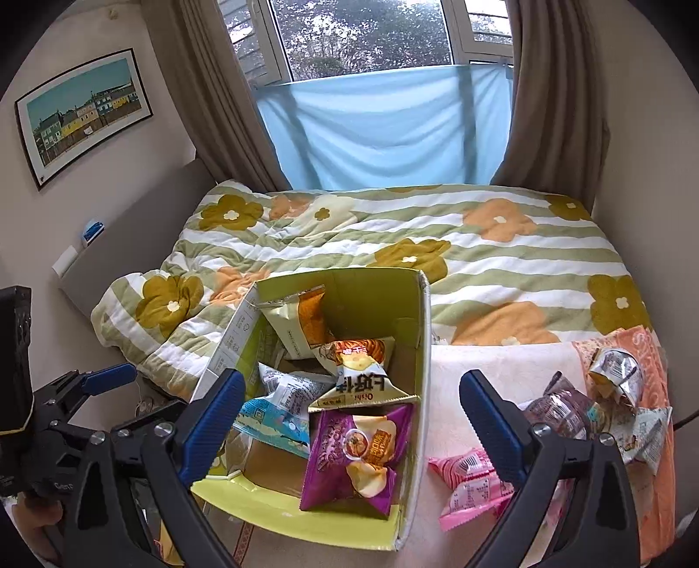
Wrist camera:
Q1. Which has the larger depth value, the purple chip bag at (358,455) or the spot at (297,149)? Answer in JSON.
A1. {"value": "spot at (297,149)"}

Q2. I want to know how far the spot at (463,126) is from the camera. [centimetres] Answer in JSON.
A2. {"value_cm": 101.3}

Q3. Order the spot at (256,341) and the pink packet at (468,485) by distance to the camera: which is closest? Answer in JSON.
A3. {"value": "pink packet at (468,485)"}

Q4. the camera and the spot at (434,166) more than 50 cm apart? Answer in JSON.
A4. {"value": true}

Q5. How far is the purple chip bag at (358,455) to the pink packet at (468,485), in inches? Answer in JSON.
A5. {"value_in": 4.3}

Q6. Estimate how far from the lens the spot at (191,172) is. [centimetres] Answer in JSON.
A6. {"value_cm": 111.6}

